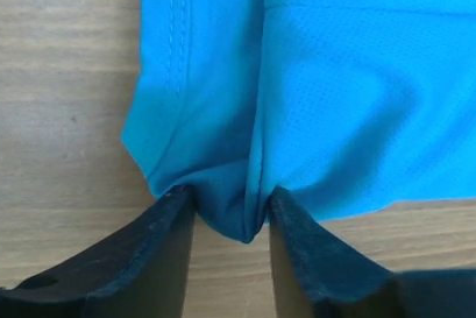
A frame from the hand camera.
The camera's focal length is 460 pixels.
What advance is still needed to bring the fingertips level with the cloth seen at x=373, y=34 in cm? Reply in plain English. Estimated 3.3 centimetres.
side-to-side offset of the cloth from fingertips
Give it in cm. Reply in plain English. From here, 4.5 centimetres right.
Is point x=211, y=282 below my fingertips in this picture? Yes.
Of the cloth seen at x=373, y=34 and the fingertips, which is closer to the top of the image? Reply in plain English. The cloth seen at x=373, y=34 is nearer the top of the image than the fingertips.
